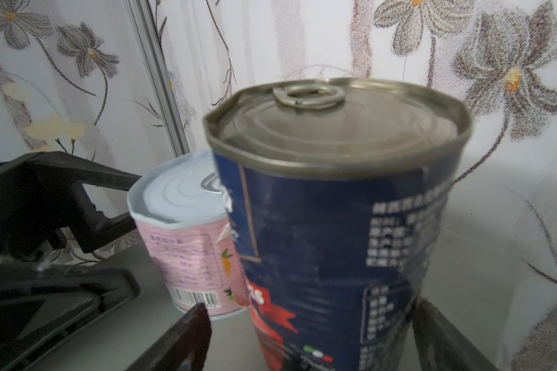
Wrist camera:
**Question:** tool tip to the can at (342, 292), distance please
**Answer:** Approx. 1.6 inches.

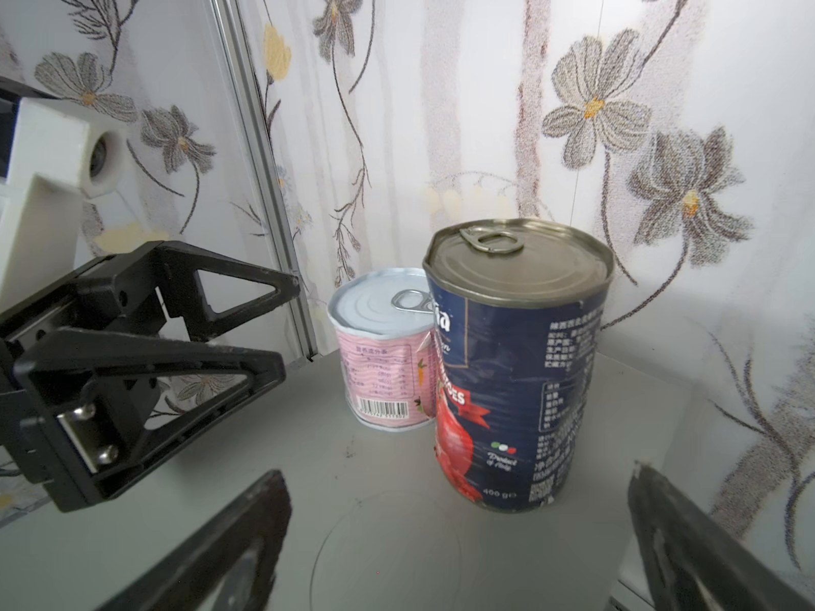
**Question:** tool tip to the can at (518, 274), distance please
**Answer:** Approx. 2.6 inches.

